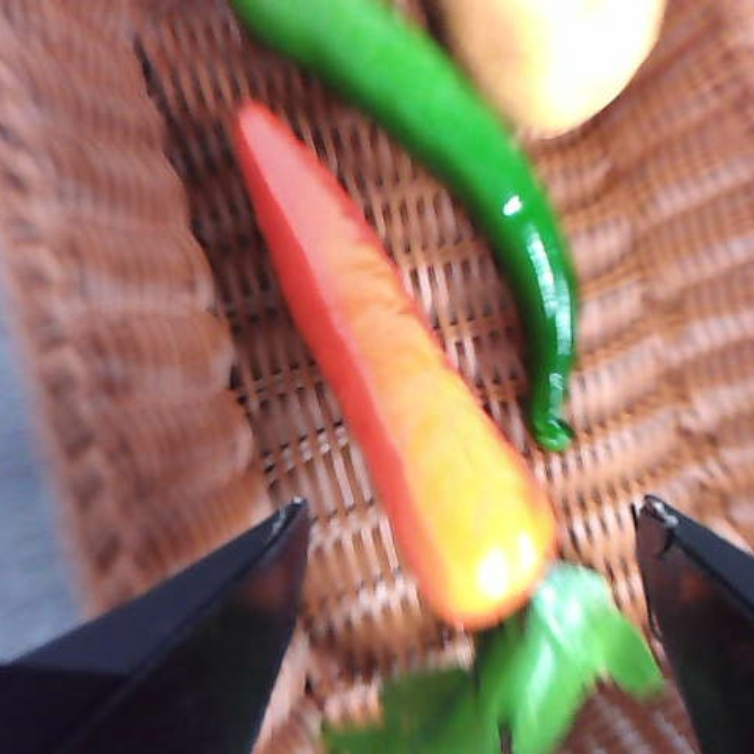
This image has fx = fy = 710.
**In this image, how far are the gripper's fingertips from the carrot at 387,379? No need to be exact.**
56 millimeters in a straight line.

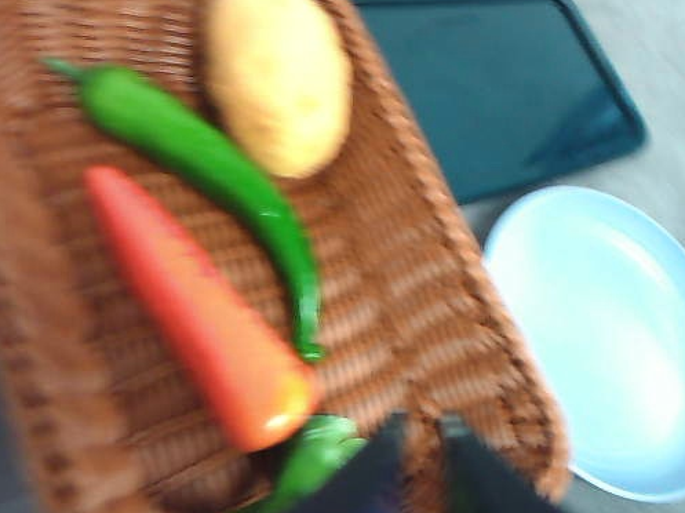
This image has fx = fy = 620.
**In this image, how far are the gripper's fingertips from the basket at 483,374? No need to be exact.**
167 millimeters in a straight line.

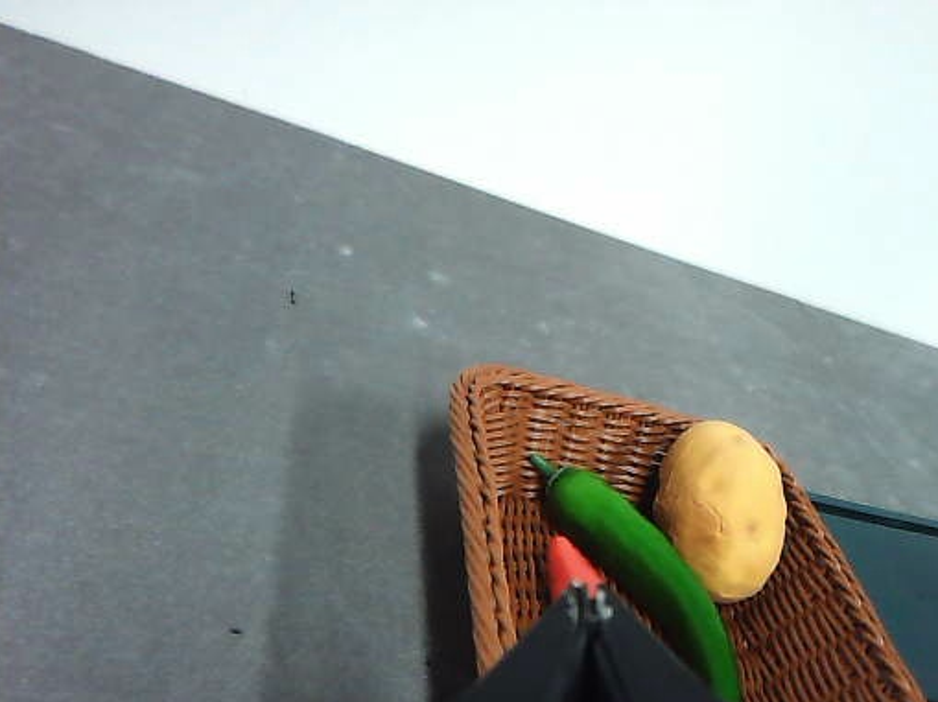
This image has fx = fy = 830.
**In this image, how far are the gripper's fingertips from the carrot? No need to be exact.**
229 millimeters in a straight line.

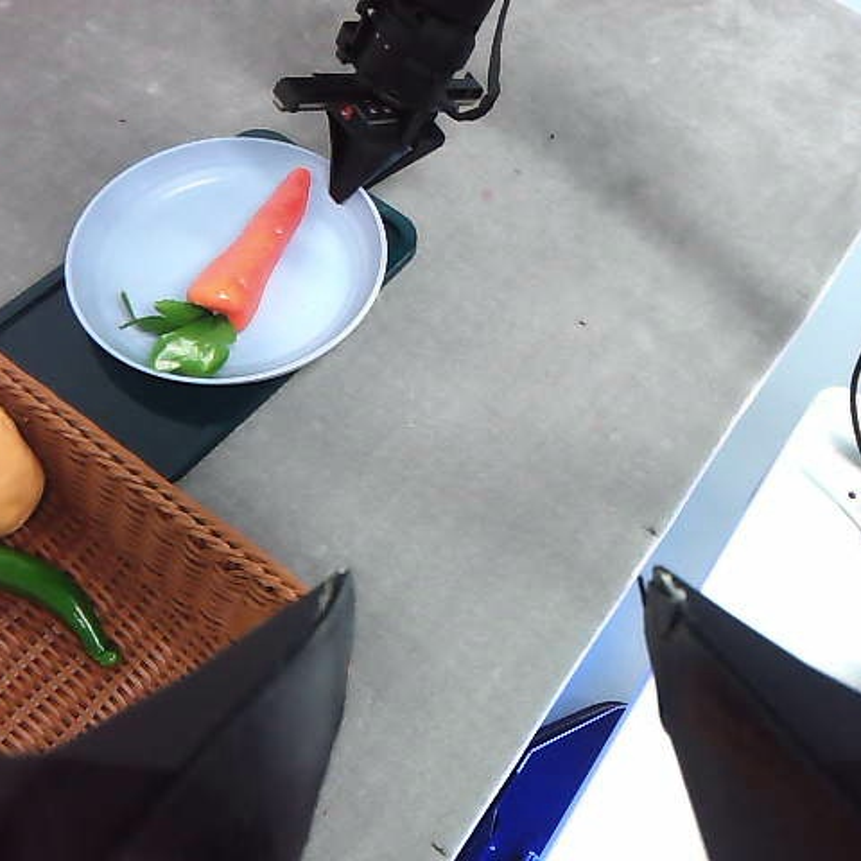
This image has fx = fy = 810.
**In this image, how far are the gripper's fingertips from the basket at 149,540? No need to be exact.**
346 millimeters in a straight line.

